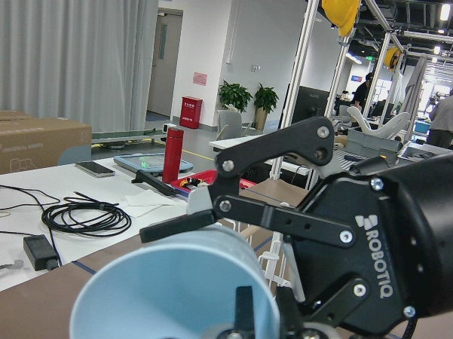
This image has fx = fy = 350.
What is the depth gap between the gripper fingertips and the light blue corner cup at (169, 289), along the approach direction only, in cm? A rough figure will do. About 4 cm.
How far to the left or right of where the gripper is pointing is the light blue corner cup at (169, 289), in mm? It comes to 55 mm to the left.
